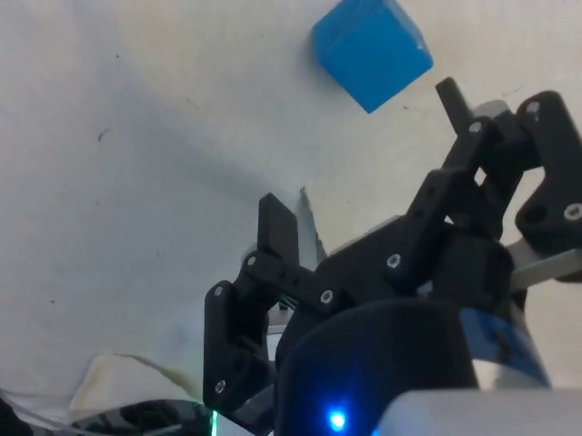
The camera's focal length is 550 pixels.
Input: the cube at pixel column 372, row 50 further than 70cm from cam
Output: No
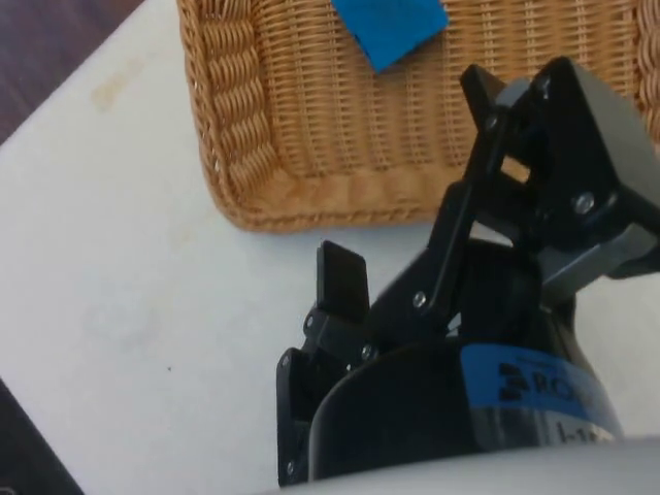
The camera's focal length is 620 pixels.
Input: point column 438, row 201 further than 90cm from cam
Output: No
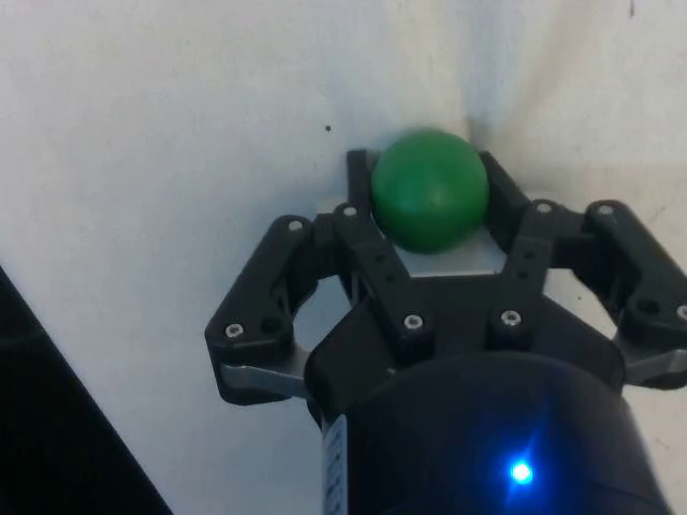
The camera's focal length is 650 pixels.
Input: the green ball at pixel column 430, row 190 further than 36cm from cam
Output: No
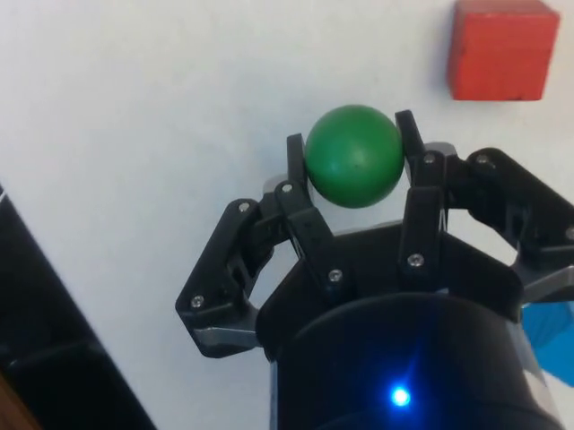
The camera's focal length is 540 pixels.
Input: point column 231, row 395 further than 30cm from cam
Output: Yes
